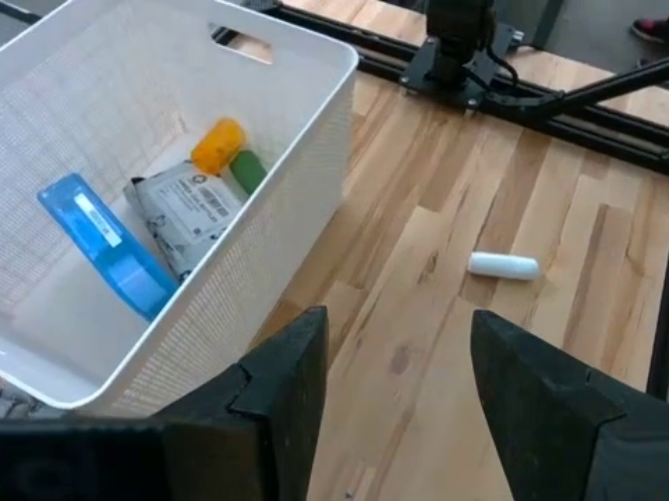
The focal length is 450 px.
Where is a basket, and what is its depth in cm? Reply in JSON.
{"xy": [321, 84], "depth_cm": 45.8}
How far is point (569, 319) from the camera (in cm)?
52.5
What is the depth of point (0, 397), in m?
0.429
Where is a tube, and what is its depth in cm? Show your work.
Position in the image: (505, 267)
Edge pixels: (469, 262), (540, 270)
Span in pixels = √((540 - 469)² + (270 - 262)²) = 71 px
True span ≈ 8.3 cm
Depth = focal length × true span / span in pixels = 450 × 8.3 / 71 = 52.6 cm
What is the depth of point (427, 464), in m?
0.444
